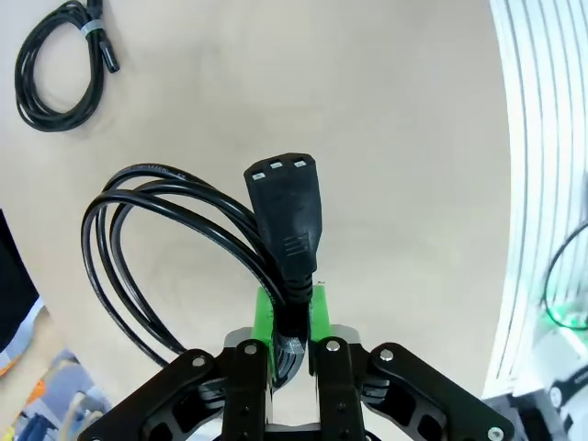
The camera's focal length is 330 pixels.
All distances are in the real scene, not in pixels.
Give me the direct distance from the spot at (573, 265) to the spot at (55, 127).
Approximately 745 mm.

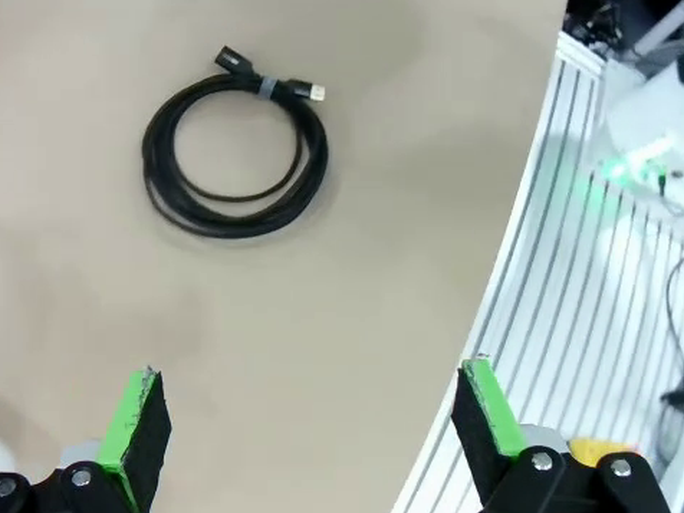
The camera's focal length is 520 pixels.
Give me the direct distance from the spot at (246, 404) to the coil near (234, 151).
Approximately 208 mm.

